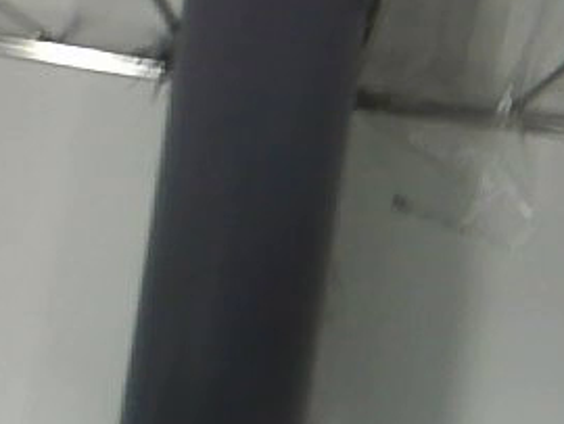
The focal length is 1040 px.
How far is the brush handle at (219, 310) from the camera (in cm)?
16.5
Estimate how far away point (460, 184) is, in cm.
25.0
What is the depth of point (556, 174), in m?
0.248
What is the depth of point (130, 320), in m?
0.260
